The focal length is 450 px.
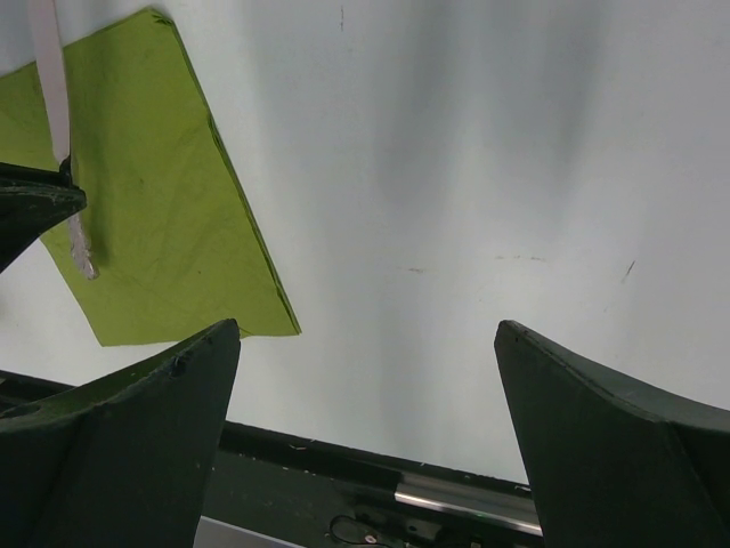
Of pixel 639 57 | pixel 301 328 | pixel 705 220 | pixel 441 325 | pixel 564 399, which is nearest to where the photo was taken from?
pixel 564 399

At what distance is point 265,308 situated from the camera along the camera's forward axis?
295 millimetres

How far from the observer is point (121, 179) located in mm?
279

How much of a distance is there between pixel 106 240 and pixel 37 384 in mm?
273

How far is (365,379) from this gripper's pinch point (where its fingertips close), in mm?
163

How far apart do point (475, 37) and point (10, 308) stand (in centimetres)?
45.3

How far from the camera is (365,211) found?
0.239m

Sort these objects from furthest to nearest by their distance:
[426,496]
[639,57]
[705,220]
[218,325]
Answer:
[426,496] > [705,220] > [639,57] > [218,325]

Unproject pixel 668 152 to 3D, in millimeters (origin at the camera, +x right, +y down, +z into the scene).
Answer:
(123, -51, 181)

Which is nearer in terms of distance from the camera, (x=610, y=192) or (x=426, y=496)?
(x=610, y=192)

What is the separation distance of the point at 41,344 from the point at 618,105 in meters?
0.496

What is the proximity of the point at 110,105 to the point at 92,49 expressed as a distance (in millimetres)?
29

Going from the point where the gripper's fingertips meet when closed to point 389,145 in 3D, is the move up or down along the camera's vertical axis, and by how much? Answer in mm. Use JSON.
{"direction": "up", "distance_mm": 81}

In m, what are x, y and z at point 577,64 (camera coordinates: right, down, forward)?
(0.083, -0.085, 0.176)

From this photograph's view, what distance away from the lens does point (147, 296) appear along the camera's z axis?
327 millimetres

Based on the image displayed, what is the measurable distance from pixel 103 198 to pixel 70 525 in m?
0.273

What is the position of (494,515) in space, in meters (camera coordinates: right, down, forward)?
(0.092, 0.176, 0.327)

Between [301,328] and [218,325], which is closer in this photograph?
[218,325]

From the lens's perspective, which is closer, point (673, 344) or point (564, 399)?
point (564, 399)

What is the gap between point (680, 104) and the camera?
0.172m

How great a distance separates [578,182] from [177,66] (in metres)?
0.206

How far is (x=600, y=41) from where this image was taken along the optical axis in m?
0.171

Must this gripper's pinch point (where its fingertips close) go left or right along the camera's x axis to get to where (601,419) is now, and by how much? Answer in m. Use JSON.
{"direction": "right", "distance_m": 0.044}

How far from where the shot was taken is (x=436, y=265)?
0.794 ft

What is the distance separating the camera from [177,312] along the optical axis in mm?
324

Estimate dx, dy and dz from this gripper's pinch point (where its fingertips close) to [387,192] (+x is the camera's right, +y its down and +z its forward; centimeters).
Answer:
(1.0, -6.0, 8.0)

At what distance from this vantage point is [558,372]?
0.332 feet
